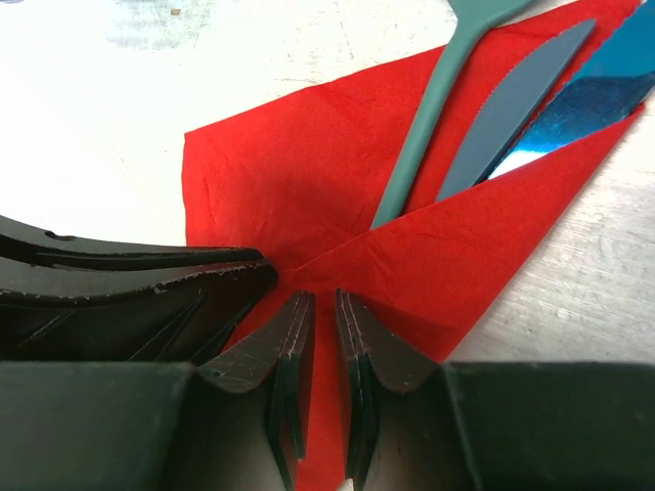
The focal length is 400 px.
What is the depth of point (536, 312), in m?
0.12
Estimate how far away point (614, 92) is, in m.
0.10
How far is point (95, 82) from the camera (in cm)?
29.5
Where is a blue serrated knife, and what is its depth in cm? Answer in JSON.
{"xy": [606, 91], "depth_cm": 10.1}
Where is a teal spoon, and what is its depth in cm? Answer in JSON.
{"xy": [478, 15], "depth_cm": 11.9}
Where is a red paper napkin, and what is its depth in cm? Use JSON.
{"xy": [285, 178], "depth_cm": 17.2}
